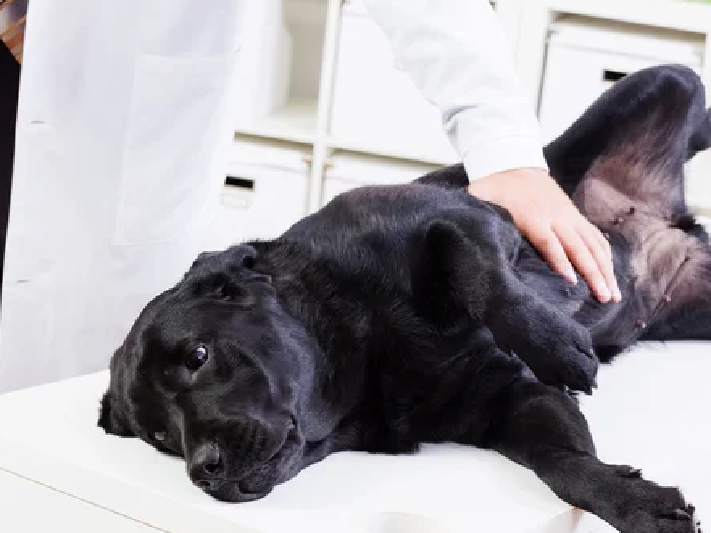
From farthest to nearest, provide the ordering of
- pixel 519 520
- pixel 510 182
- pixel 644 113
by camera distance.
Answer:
1. pixel 644 113
2. pixel 510 182
3. pixel 519 520

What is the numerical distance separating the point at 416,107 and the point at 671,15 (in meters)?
0.65

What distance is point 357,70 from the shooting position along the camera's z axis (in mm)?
3440

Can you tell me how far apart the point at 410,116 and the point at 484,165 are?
1955 millimetres

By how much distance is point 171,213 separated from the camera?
5.47 feet

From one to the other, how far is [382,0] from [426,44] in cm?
8

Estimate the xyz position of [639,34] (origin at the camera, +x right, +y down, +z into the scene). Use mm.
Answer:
(639, -523, 3198)

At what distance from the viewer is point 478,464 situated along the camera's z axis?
1289mm

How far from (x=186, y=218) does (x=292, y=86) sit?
2296mm

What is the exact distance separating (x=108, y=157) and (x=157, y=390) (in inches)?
19.6

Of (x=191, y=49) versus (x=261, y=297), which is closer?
(x=261, y=297)

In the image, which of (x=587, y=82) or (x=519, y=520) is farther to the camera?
(x=587, y=82)

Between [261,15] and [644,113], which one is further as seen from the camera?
[261,15]

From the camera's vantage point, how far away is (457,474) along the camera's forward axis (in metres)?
1.26

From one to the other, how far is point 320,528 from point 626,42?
2.27 m

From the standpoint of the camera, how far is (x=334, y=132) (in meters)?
3.50

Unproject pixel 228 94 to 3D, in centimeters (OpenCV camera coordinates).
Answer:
(-15, -21, 169)

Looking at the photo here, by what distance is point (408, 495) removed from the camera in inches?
46.9

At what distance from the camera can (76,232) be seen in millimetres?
1621

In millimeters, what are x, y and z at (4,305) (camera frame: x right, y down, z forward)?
(-401, 44, 1600)

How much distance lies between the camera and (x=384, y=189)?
146 cm

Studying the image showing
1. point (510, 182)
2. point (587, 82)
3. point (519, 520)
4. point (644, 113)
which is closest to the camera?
point (519, 520)

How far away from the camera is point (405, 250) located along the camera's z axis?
1371 millimetres
